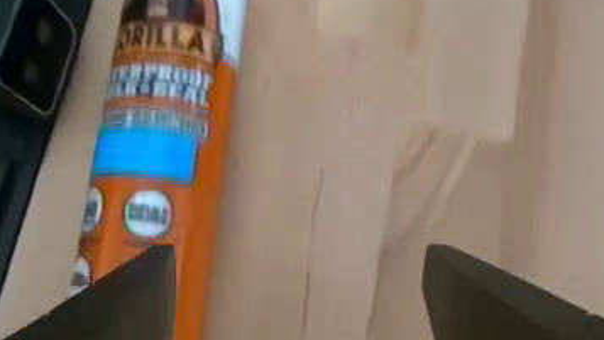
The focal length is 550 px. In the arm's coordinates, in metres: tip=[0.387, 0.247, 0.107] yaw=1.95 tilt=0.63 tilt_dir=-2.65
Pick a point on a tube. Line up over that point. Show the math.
Tube: pixel (146, 188)
Spot straight below the gripper: (302, 299)
Gap right in the image ≈ -0.052 m
Gap up in the image ≈ 0.034 m
Image right, in the arm's axes = (cos(yaw), sin(yaw)) = (cos(1.95), sin(1.95)) = (-0.370, 0.929)
Image up, in the arm's axes = (-sin(yaw), cos(yaw)) = (-0.929, -0.370)
Move = gap right * image right + gap up * image up = -0.052 * (-0.370, 0.929) + 0.034 * (-0.929, -0.370) = (-0.012, -0.061) m
New position = tip + move = (0.387, 0.247) + (-0.012, -0.061) = (0.375, 0.186) m
Length of the move = sqrt((-0.012)^2 + (-0.061)^2) = 0.062 m
Already lined up (within 0.02 m)? 0.062 >= 0.02, so no
